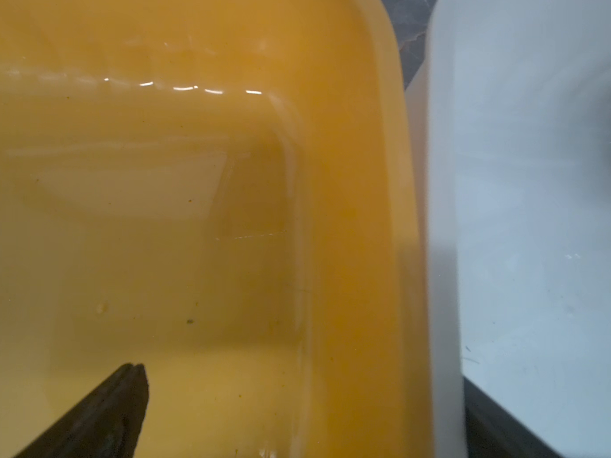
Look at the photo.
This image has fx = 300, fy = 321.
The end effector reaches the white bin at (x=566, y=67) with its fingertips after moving 5.5 inches right, 3.1 inches up and 3.8 inches forward.
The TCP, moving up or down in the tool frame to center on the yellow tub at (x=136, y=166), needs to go 1.5 inches up.
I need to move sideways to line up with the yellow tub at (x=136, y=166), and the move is 2.8 inches left.
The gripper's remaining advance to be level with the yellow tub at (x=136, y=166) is 3.0 inches.
